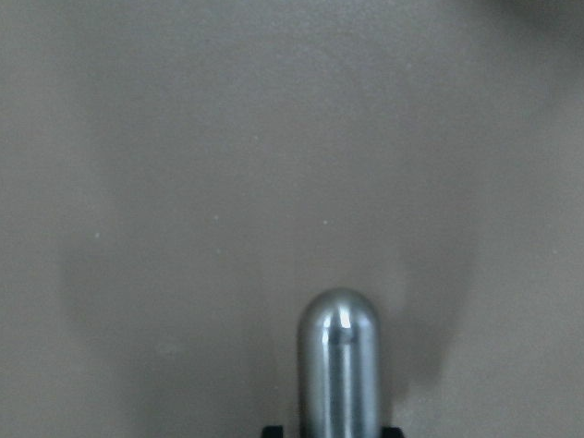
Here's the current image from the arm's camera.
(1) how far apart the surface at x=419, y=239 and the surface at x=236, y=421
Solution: Approximately 9.1 centimetres.
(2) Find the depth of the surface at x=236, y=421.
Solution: Approximately 15.3 centimetres.
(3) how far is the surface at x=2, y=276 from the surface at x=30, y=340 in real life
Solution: Approximately 2.4 centimetres.
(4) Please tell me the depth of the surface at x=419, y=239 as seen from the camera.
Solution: Approximately 14.4 centimetres.
